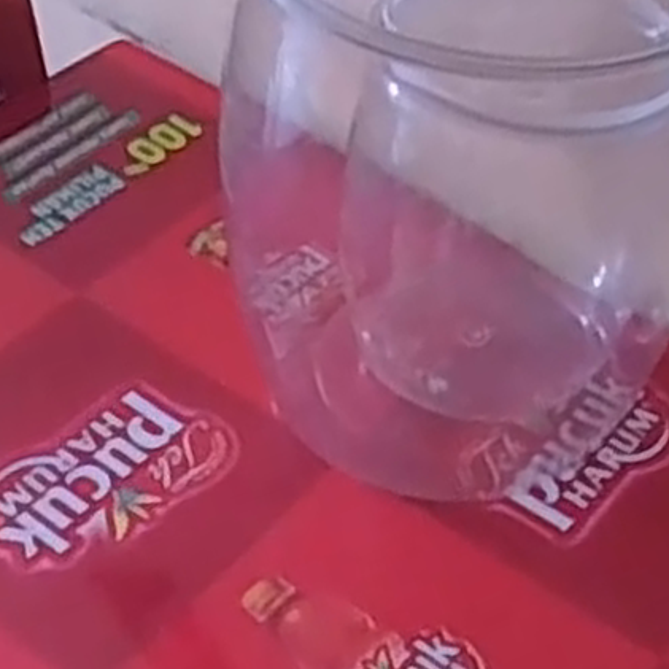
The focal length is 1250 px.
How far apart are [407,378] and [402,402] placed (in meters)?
0.019

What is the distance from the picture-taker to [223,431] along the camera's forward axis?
81.6 cm

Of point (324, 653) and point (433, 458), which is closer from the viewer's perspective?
point (324, 653)

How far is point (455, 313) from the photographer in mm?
869

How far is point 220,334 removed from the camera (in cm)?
87.3

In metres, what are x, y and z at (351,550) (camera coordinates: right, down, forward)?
(0.011, 0.131, 0.750)

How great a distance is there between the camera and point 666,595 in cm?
75.2

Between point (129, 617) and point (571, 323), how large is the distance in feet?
1.205

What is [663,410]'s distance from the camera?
2.712 feet

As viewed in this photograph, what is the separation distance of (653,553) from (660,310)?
0.605 feet

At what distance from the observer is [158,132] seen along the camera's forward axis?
1030 millimetres

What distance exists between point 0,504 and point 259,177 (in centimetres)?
25.9

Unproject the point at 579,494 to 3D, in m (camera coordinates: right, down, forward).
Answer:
(0.157, 0.103, 0.788)

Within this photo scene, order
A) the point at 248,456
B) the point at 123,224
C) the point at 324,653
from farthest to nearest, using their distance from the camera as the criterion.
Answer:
the point at 123,224 → the point at 248,456 → the point at 324,653

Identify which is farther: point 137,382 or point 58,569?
point 137,382

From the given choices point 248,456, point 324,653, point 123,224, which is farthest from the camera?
point 123,224

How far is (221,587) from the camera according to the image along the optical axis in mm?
732

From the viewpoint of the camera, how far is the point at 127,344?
0.873 m

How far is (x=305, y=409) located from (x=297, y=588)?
0.140m

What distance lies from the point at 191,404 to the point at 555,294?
0.893ft

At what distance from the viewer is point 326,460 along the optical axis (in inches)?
31.51

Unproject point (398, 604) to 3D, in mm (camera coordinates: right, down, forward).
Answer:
(37, 159, 728)
